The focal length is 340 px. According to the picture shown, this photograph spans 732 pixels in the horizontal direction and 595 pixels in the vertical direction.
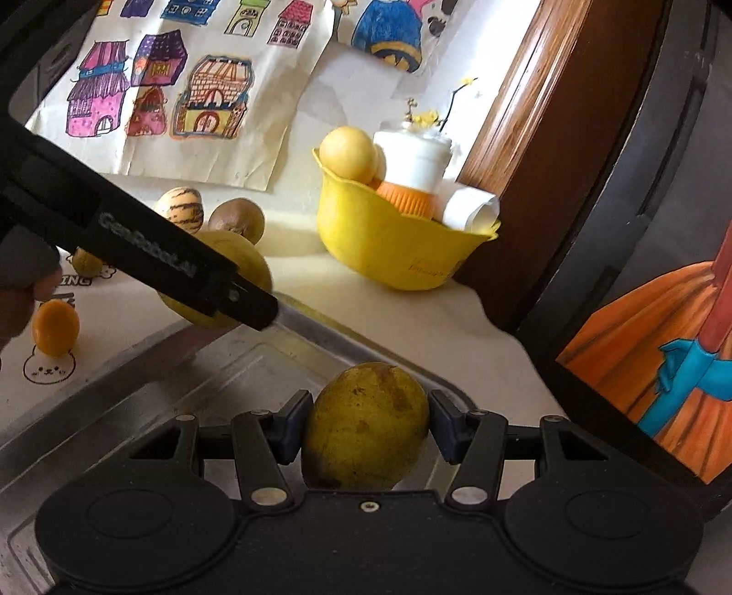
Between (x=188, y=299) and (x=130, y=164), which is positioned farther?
(x=130, y=164)

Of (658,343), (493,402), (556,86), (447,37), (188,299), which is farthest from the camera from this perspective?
(658,343)

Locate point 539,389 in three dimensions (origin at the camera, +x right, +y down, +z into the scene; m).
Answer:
(0.174, 0.075, 0.316)

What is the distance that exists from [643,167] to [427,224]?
1.483ft

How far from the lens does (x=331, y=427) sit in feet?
0.36

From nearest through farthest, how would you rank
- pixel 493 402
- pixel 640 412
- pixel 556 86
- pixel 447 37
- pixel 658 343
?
pixel 493 402 → pixel 556 86 → pixel 447 37 → pixel 658 343 → pixel 640 412

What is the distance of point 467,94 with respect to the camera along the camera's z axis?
1.244ft

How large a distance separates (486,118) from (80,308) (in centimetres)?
48.6

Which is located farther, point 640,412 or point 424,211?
point 640,412

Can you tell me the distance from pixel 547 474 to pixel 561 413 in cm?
29.7

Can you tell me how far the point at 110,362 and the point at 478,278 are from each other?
0.45 meters

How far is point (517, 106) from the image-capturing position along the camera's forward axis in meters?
0.33

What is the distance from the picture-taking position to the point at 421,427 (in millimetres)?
116

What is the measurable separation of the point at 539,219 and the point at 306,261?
1.125 ft

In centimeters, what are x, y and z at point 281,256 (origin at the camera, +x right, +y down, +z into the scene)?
(-8.9, -5.9, 33.2)

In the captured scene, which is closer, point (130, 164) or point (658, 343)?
point (130, 164)

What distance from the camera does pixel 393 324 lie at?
0.31 m

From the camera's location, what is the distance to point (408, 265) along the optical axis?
1.051ft

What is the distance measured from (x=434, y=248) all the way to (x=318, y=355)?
146 mm

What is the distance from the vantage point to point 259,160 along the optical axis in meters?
0.37

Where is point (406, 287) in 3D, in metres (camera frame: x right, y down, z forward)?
(0.037, -0.029, 0.346)

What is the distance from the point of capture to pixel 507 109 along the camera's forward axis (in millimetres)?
345

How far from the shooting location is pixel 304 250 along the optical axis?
0.36 metres
